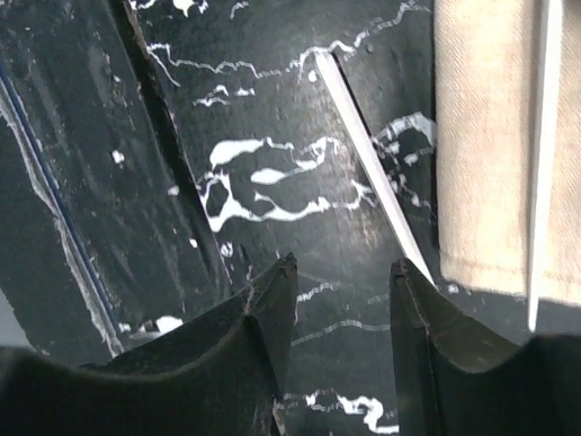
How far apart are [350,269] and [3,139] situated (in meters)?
0.174

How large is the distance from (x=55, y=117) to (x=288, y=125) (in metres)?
0.111

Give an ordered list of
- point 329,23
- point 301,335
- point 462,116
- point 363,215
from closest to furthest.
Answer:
point 462,116
point 329,23
point 363,215
point 301,335

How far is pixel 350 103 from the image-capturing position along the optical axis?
0.196 metres

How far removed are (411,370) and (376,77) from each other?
133mm

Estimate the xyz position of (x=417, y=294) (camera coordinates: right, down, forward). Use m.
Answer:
(0.028, 0.017, 0.106)

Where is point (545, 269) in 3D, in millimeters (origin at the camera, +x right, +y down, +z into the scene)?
(90, 19, 162)

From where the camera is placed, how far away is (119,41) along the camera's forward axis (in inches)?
8.59

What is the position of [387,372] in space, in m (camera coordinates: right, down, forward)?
(0.048, 0.076, 0.236)

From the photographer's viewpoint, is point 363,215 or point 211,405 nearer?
point 211,405

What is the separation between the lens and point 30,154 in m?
0.249

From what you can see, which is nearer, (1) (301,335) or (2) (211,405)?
(2) (211,405)

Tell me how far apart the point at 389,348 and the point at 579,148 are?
0.422ft

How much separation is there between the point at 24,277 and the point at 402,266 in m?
0.222

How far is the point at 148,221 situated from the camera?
245 mm

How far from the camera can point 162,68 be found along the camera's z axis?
8.49 inches

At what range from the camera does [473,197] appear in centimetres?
17.2

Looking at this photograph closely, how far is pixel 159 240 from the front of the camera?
0.811 ft

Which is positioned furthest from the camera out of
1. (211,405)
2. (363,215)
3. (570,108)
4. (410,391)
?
(363,215)

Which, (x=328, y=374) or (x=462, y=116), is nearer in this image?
(x=462, y=116)

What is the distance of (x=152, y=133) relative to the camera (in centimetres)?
22.9

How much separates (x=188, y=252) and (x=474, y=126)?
14.7 centimetres

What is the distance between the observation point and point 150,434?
2.22 inches
